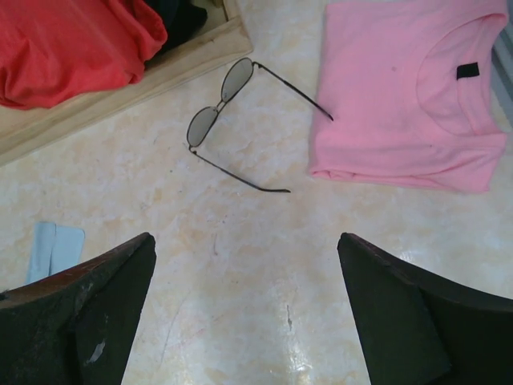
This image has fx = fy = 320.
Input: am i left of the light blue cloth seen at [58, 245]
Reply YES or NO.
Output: NO
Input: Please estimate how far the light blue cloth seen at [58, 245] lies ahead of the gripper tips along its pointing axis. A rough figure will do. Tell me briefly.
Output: 16cm in the pointing direction.
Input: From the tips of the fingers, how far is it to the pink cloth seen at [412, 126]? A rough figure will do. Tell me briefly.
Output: Something like 27cm.
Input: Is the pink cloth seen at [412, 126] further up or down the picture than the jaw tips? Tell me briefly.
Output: The pink cloth seen at [412, 126] is further up in the picture.
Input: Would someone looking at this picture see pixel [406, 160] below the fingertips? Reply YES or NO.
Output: NO.
